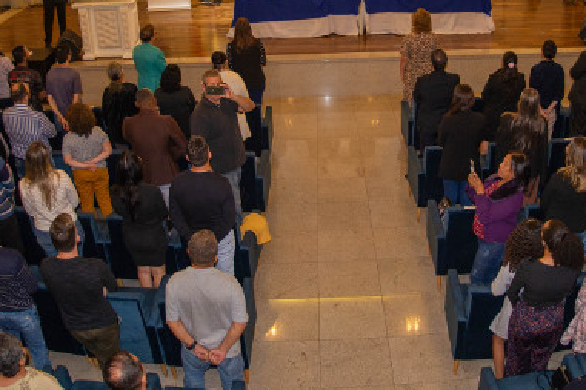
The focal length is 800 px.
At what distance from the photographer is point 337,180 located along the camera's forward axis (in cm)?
834

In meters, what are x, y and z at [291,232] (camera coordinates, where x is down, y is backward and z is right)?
(0.34, -7.44, -0.01)

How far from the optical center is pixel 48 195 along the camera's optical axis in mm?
5536

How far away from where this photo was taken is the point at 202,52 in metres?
11.7

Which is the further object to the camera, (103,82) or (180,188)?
(103,82)

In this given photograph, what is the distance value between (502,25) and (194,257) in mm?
9615

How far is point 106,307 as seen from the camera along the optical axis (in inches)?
194

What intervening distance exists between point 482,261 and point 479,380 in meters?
0.82

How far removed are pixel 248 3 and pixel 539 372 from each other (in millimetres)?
8427

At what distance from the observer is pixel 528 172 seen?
514 centimetres

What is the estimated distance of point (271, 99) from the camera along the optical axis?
11.0 metres

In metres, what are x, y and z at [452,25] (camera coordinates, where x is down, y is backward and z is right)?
(-2.59, -11.93, 2.44)

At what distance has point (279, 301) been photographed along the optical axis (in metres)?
6.44

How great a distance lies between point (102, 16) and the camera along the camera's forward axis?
11.6 metres

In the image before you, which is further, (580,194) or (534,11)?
(534,11)

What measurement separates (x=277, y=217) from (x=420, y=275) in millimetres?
1642

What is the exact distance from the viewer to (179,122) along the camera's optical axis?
22.8 ft

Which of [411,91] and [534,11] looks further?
[534,11]

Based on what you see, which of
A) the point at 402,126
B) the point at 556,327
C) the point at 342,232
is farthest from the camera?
the point at 402,126

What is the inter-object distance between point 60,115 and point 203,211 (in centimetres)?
322

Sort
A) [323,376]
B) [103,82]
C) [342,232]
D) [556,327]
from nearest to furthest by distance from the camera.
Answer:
[556,327], [323,376], [342,232], [103,82]

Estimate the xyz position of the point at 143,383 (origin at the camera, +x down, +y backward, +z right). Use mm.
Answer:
(852, -3791, -674)

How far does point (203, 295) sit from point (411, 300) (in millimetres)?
2420
